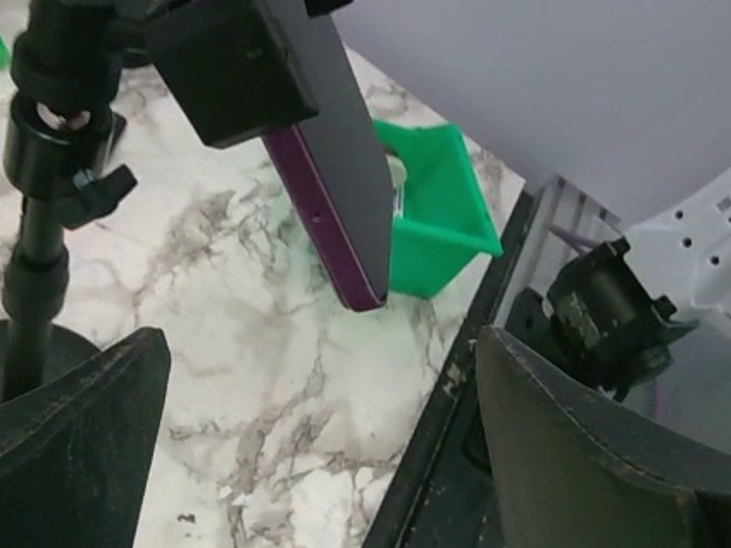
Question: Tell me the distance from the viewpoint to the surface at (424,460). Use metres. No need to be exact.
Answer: ~0.46 metres

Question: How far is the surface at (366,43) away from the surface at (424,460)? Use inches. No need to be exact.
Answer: ~19 inches

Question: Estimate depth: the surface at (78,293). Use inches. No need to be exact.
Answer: ~16 inches

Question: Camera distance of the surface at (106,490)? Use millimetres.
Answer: ~109 millimetres

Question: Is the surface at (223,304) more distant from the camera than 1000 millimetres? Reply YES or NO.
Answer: NO

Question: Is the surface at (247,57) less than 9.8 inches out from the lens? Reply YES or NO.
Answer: YES

